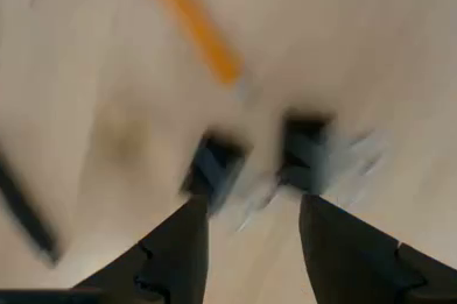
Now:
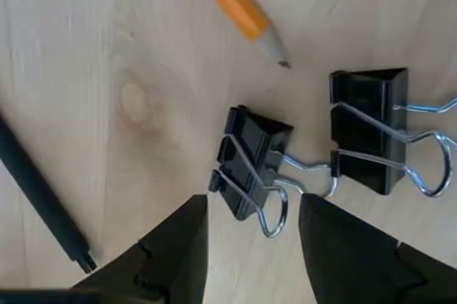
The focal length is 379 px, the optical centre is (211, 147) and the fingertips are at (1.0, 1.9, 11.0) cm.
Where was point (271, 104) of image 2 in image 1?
[234, 129]
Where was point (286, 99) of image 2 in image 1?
[246, 126]
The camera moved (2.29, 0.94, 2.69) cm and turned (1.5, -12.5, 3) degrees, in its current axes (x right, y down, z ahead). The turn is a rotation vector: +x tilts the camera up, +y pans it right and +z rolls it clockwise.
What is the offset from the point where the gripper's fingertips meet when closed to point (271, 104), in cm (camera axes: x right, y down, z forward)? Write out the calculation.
In image 1: (234, 129)
Lens distortion: small
Without the rotation = (234, 129) rotated by (-1.5, 12.5, -3) degrees = (319, 135)
Shift in x = 319 - 271 = 48 px
Pixels from centre = 319 - 211 = 108 px
Depth = (focal length * move right - pixels from centre * move ahead) / shift = (379 * 2.29 - 108 * 2.69) / 48 = (867.91 - 290.52) / 48 = 577.39 / 48 = 12.0 cm
Right of the camera = (x - centre x) * depth / focal length = (271 - 211) * 12.0 / 379 = 1.9 cm
Down from the camera = (y - centre y) * depth / focal length = (104 - 147) * 12.0 / 379 = -1.4 cm
Offset = (right, down, depth) - fingertips = (1.9, -1.4, 12.0) - (1.0, 1.9, 11.0) = (0.9, -3.3, 1.0) cm
Between the fingers? no
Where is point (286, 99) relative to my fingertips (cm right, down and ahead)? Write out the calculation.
In image 1: (246, 126)
Lens distortion: small
Without the rotation = (246, 126) rotated by (-1.5, 12.5, -3) degrees = (331, 131)
Shift in x = 331 - 286 = 45 px
Pixels from centre = 331 - 211 = 120 px
Depth = (focal length * move right - pixels from centre * move ahead) / shift = (379 * 2.29 - 120 * 2.69) / 45 = (867.91 - 322.8) / 45 = 545.11 / 45 = 12.1 cm
Right of the camera = (x - centre x) * depth / focal length = (286 - 211) * 12.1 / 379 = 2.4 cm
Down from the camera = (y - centre y) * depth / focal length = (99 - 147) * 12.1 / 379 = -1.5 cm
Offset = (right, down, depth) - fingertips = (2.4, -1.5, 12.1) - (1.0, 1.9, 11.0) = (1.4, -3.4, 1.1) cm
Between the fingers? no
